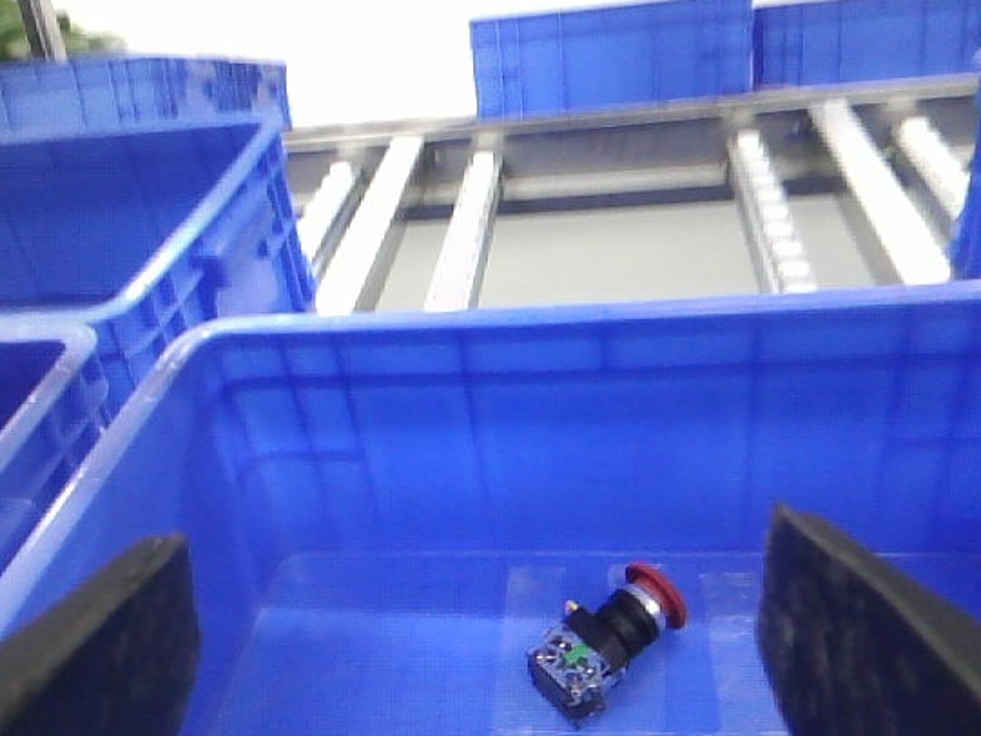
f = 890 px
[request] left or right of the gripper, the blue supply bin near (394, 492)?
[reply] Left
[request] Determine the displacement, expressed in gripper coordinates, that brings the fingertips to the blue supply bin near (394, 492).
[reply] Left: 0.042 m, down: 0.181 m, forward: 0.340 m
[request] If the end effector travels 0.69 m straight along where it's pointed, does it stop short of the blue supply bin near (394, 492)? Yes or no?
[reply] No
